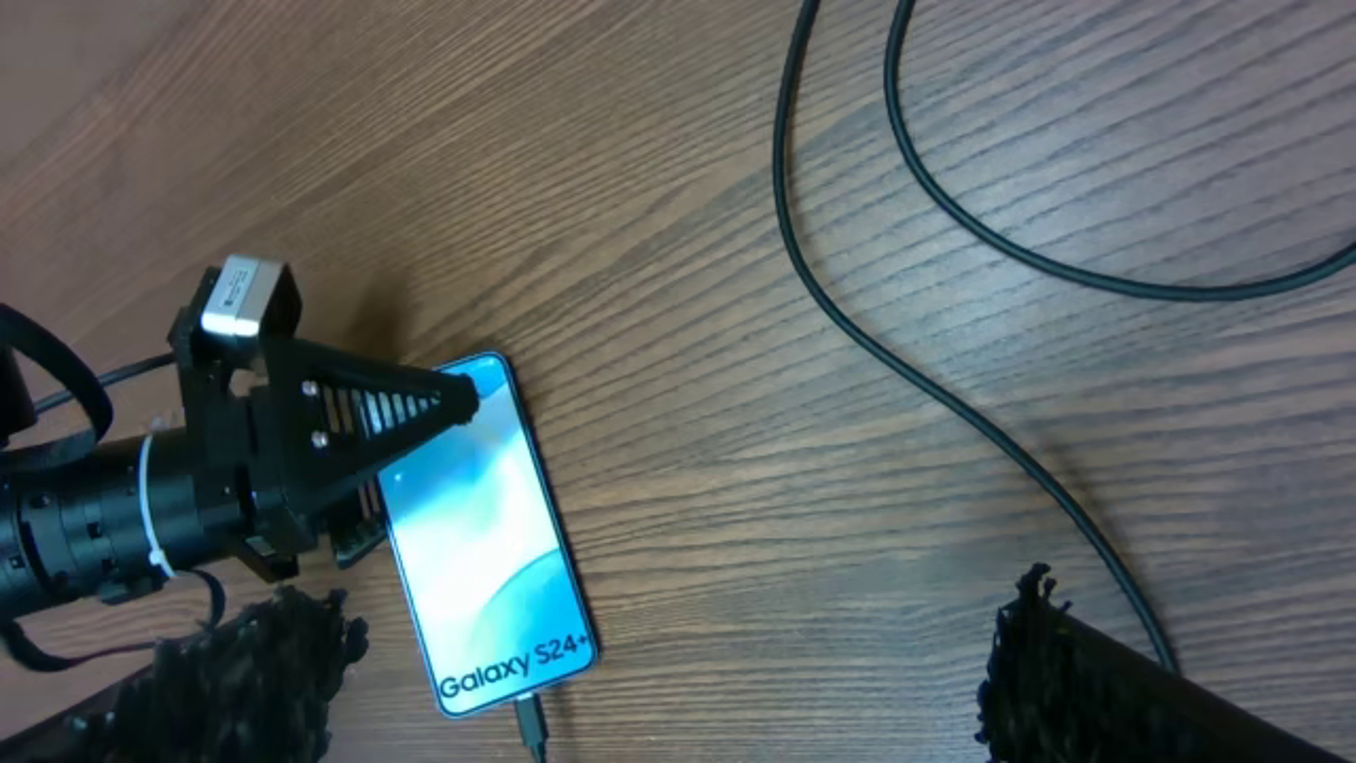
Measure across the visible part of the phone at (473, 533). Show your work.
Actual size ≈ 8.4 cm
Edge pixels: (397, 557), (553, 509)
Apparent size = √((553 − 397)² + (557 − 509)²) = 163 px
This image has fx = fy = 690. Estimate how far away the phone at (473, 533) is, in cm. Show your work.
Distance from the camera = focal length × actual size ÷ apparent size = 690 × 8.4 ÷ 163 = 35.6 cm
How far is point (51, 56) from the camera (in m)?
0.536
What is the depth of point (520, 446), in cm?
33.4
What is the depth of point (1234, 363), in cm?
22.1
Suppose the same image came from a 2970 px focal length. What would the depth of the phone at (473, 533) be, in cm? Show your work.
Distance from the camera = focal length × actual size ÷ apparent size = 2970 × 8.4 ÷ 163 = 153.1 cm
